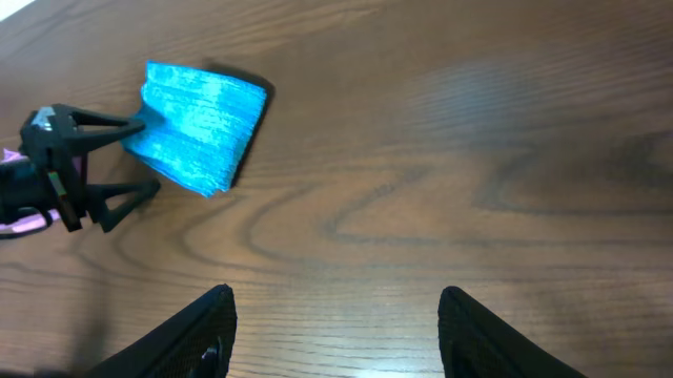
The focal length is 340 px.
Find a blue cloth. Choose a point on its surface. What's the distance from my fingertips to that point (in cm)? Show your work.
Where the fingertips would meet: at (332, 312), depth ≈ 9.5 cm
Blue cloth: at (200, 113), depth ≈ 36.5 cm
Ahead = object depth - fingertip depth = 36.5 - 9.5 = 27.0 cm
Right of the fingertips ≈ -14.3 cm
Down from the fingertips ≈ -11.4 cm
Straight-line distance = sqrt(ahead^2 + right^2 + down^2) = sqrt(27.0^2 + (-14.3)^2 + (-11.4)^2) = 32.6 cm
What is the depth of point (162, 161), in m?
0.364
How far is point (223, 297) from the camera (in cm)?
9.4
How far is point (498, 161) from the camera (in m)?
0.269
